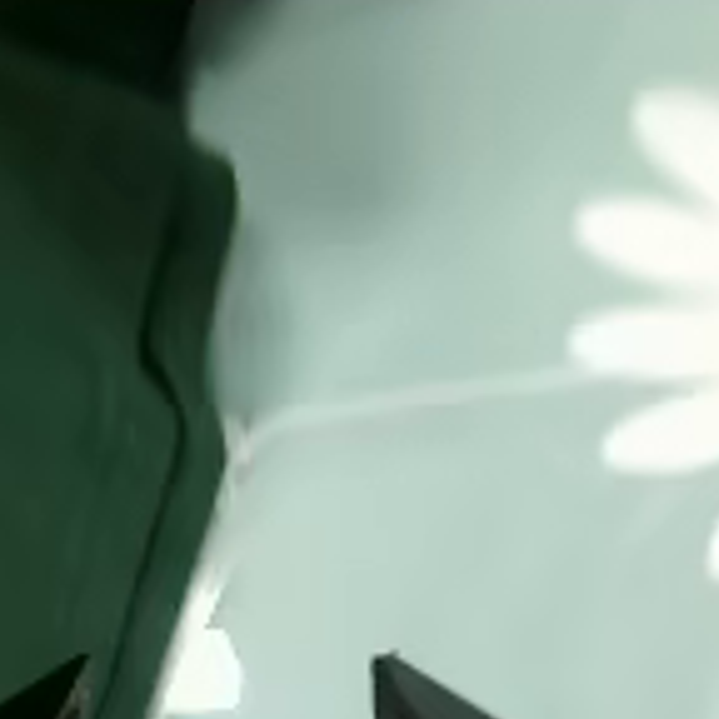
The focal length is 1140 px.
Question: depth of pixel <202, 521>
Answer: Looks like 25.0 centimetres.

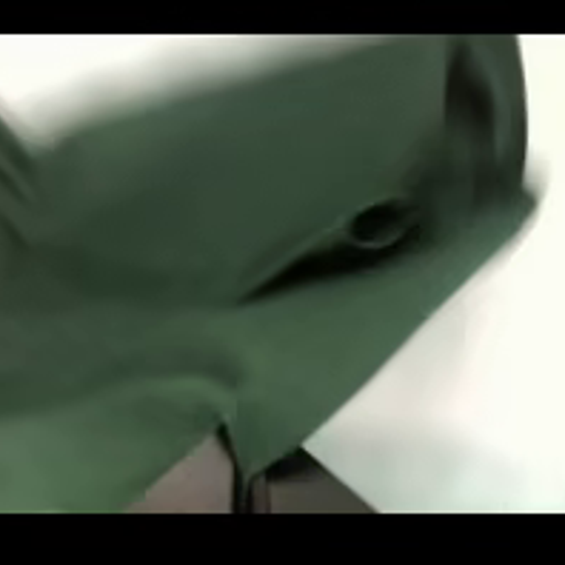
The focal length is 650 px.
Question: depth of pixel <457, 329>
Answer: Looks like 37.8 centimetres.

